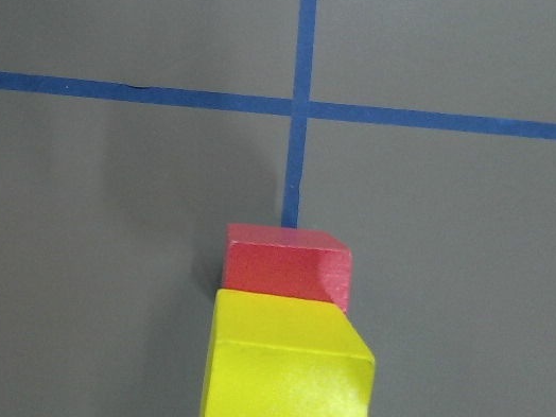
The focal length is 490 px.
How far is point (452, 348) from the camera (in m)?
0.302
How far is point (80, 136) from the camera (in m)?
0.286
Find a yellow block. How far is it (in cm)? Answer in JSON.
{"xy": [287, 358], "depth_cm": 17.0}
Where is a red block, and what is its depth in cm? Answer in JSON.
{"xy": [287, 262], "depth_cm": 21.4}
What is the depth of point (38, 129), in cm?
28.5
